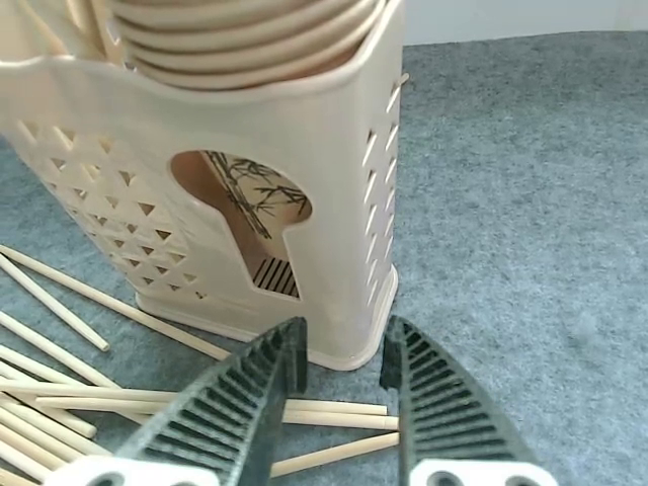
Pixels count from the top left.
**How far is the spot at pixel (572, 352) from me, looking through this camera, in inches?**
8.8 inches

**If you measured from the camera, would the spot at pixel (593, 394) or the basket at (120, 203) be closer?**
the basket at (120, 203)

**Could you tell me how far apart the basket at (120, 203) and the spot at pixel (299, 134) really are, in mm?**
93 millimetres

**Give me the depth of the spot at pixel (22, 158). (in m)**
0.172 metres

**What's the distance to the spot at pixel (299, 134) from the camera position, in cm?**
11.8 centimetres

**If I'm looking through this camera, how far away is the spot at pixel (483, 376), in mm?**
219 millimetres

